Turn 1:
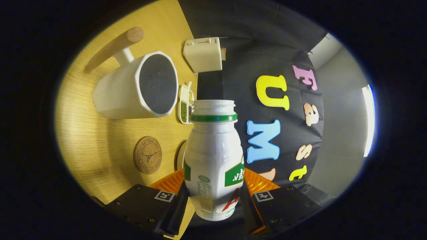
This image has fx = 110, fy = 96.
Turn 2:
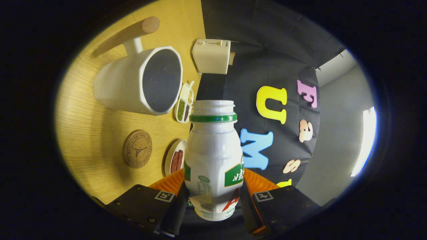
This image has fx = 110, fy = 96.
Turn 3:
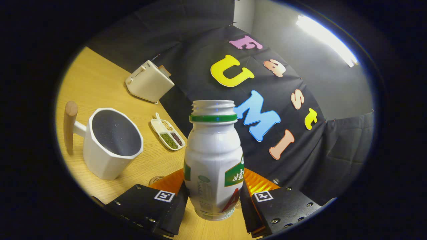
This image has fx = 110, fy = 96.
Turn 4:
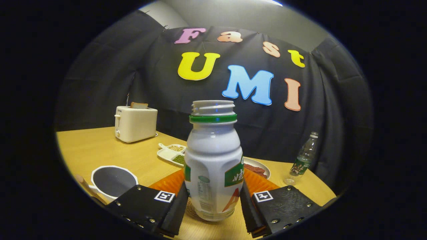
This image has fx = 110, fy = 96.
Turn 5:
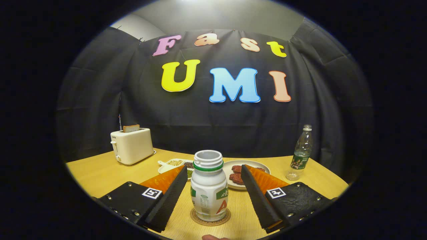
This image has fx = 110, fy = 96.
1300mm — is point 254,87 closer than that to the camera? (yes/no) Yes.
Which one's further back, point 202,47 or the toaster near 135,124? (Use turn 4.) Point 202,47.
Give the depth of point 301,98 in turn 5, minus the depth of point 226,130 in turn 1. 519mm.
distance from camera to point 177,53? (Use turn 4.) 668mm.
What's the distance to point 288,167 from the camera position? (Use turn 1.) 703mm.
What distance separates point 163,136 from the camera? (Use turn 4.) 567mm.
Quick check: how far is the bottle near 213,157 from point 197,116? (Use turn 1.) 38mm.
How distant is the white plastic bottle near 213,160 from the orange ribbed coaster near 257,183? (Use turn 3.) 61mm.
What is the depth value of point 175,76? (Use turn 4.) 686mm.
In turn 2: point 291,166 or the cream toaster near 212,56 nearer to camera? The cream toaster near 212,56.
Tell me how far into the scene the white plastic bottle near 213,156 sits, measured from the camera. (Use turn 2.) 79mm.
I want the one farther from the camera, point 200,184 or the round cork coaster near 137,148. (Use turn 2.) The round cork coaster near 137,148.
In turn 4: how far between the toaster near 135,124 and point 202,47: 775mm.
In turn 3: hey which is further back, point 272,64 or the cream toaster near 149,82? Point 272,64.
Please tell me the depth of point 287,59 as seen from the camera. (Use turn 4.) 575mm.
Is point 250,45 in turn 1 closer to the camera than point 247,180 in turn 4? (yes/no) No.
